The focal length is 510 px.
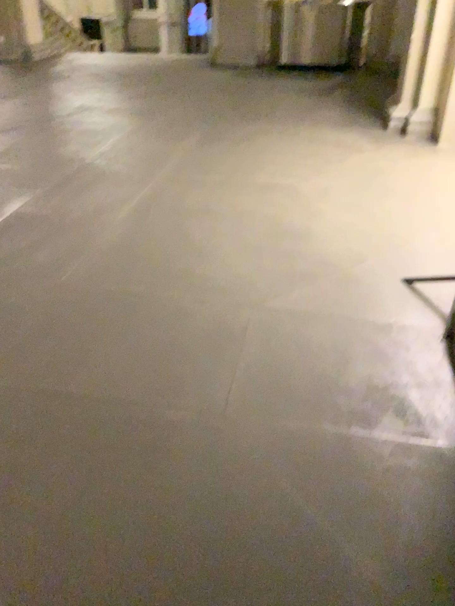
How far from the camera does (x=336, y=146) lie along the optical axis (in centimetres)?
487

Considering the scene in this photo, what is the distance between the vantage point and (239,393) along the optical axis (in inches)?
75.9

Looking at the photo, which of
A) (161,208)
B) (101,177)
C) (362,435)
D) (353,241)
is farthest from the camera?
(101,177)

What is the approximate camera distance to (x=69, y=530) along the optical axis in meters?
1.44

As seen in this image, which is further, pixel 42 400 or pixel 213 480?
pixel 42 400

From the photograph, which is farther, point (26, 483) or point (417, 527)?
point (26, 483)

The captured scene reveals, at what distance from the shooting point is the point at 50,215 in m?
3.39

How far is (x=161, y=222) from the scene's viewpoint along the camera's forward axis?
3.27 meters

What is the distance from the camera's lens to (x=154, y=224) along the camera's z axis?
324 centimetres

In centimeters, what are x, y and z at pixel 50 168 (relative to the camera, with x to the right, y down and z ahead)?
(-149, -108, 427)

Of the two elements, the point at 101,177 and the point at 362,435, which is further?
the point at 101,177

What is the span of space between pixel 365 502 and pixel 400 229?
2.09 meters

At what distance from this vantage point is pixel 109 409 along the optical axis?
1853mm

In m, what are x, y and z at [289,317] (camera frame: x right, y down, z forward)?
(0.29, 0.10, 2.35)

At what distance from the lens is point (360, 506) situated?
1.51 m

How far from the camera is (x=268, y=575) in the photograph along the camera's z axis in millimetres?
1333

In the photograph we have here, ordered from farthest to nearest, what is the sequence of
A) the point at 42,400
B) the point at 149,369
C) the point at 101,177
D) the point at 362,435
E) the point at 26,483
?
1. the point at 101,177
2. the point at 149,369
3. the point at 42,400
4. the point at 362,435
5. the point at 26,483

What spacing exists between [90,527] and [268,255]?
5.90ft

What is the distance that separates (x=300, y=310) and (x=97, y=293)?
1014mm

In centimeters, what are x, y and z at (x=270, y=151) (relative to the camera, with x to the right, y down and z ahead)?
(40, -134, 468)

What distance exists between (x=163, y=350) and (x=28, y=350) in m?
0.58

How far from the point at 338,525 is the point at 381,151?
4.05 metres

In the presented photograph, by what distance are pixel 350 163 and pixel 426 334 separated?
2549 mm
